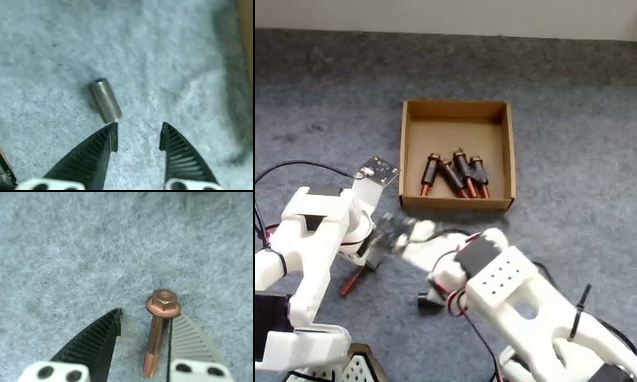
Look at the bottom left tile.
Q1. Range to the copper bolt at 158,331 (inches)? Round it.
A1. 5 in

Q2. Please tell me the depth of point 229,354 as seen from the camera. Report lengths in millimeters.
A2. 150 mm

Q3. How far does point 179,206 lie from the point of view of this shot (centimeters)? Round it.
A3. 10 cm

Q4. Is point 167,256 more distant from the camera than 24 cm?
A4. No

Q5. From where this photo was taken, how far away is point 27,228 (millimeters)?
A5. 112 mm

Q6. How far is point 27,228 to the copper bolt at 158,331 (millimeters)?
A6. 107 mm

